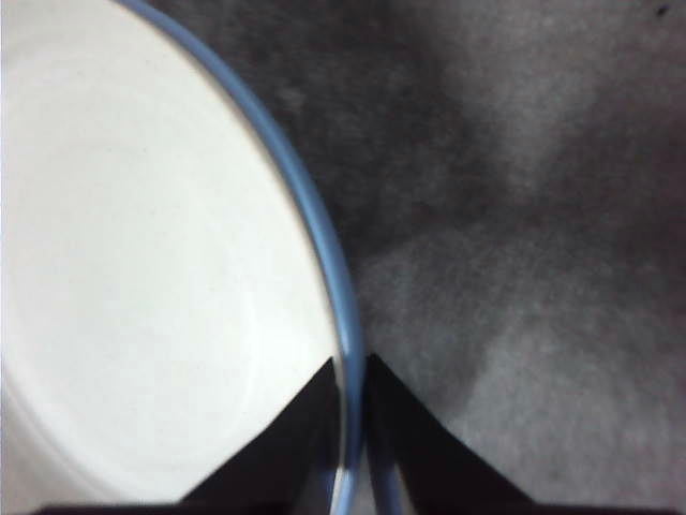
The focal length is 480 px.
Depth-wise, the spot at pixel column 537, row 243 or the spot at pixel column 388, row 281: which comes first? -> spot at pixel column 537, row 243
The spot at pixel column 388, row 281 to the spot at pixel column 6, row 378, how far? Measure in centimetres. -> 18.0
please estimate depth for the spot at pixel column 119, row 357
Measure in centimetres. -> 18.2
